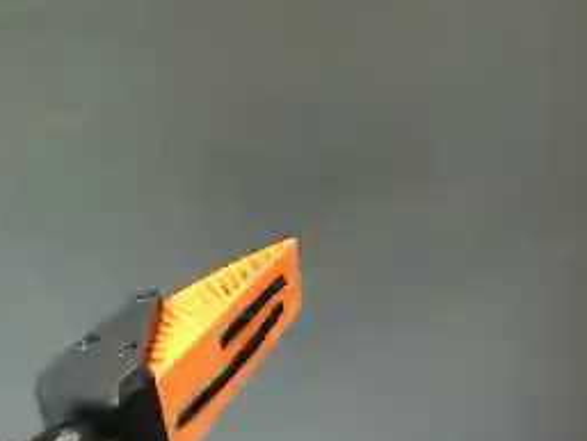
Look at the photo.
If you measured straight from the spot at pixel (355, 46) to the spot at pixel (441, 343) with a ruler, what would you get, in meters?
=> 0.232 m
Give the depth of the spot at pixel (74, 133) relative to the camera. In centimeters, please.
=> 30.0 cm
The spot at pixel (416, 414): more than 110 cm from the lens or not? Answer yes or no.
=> no
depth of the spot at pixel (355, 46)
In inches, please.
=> 10.1 in
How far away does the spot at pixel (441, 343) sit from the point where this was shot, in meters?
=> 0.395 m
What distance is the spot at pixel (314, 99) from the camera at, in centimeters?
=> 27.8 cm
